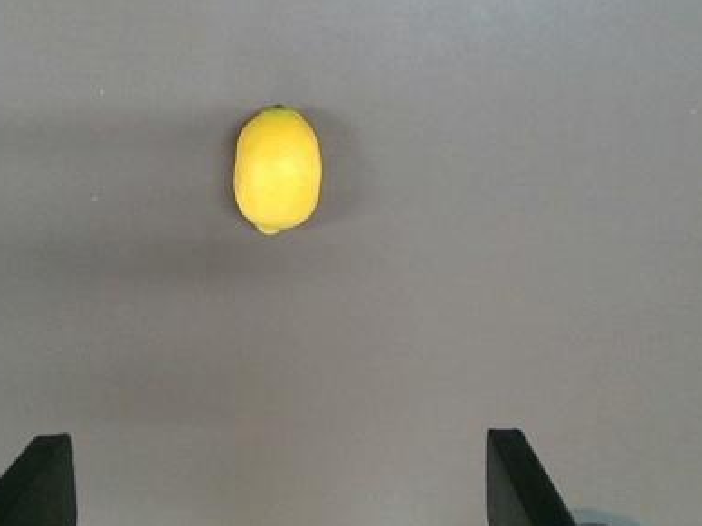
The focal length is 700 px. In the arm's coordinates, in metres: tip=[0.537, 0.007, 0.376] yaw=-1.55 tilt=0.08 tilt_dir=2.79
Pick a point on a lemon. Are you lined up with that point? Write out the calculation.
Lemon: at (279, 158)
Where the gripper would land: (320, 182)
Offset right in the picture ≈ -0.027 m
Offset up in the picture ≈ 0.021 m
Picture right, in the arm's axes = (cos(yaw), sin(yaw)) = (cos(-1.55), sin(-1.55)) = (0.021, -1.000)
Picture up, in the arm's axes = (-sin(yaw), cos(yaw)) = (1.000, 0.021)
Move = offset right × picture right + offset up × picture up = -0.027 × (0.021, -1.000) + 0.021 × (1.000, 0.021) = (0.020, 0.027) m
New position = tip + move = (0.537, 0.007) + (0.020, 0.027) = (0.557, 0.034) m
Length of the move = √(0.020² + 0.027²) = 0.034 m
Lined up (within 0.02 m)? 0.034 ≥ 0.02, so no
